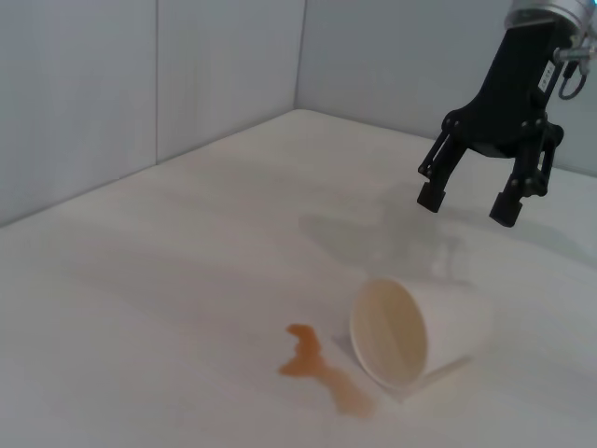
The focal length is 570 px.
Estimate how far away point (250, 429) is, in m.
0.335
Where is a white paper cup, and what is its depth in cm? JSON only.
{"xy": [413, 329], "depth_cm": 36.9}
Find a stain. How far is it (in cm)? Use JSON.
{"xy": [308, 364], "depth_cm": 39.2}
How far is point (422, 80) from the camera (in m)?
0.870
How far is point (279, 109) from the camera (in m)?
0.918
